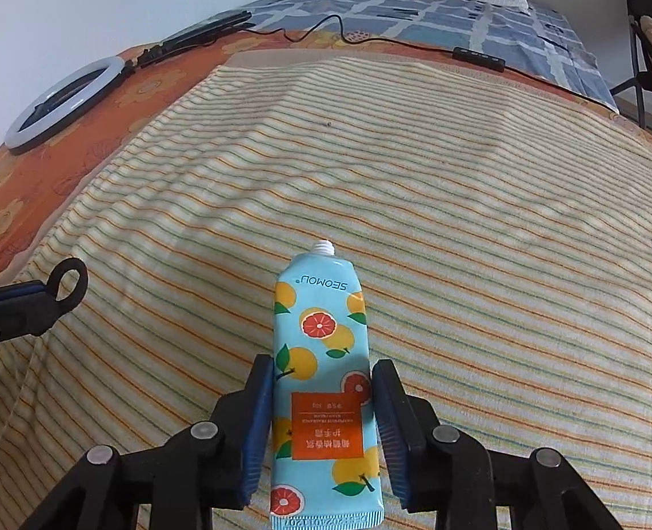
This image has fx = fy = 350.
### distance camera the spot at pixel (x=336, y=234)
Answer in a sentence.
Its depth is about 7.1 inches.

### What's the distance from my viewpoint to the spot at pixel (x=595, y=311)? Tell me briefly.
About 5.6 inches.

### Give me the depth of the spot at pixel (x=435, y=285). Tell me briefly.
Estimated at 6.3 inches.

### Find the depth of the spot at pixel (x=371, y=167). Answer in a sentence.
I'd say 8.2 inches.

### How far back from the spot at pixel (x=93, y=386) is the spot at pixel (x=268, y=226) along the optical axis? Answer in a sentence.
The spot at pixel (x=268, y=226) is farther by 2.0 inches.

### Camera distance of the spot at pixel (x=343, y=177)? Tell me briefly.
Roughly 8.1 inches from the viewpoint.

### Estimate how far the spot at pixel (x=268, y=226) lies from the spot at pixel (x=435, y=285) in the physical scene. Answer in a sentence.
I'd say 3.6 inches.

